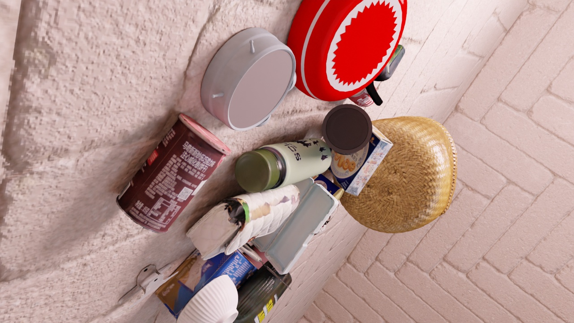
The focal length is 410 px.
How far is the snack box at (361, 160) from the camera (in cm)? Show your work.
Edges: (376, 128), (338, 182)
Real span across the line of sight: about 15.4 cm
Apparent span = sqrt((376 - 338)^2 + (182 - 128)^2) = 66 px
Depth = focal length * real span / apparent span = 410 * 15.4 / 66 = 95.7 cm
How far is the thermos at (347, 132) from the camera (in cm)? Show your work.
Edges: (347, 104), (347, 155)
Real span across the line of sight: about 9.8 cm
Apparent span = 155 - 104 = 51 px
Depth = focal length * real span / apparent span = 410 * 9.8 / 51 = 78.8 cm
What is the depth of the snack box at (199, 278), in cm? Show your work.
Edges: (168, 310), (239, 251)
Real span across the line of sight: about 18.5 cm
Apparent span = sqrt((239 - 168)^2 + (310 - 251)^2) = 92 px
Depth = focal length * real span / apparent span = 410 * 18.5 / 92 = 82.4 cm
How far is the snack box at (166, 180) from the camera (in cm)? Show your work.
Edges: (207, 130), (137, 224)
Real span across the line of sight: about 13.4 cm
Apparent span = sqrt((207 - 137)^2 + (224 - 130)^2) = 117 px
Depth = focal length * real span / apparent span = 410 * 13.4 / 117 = 47.0 cm
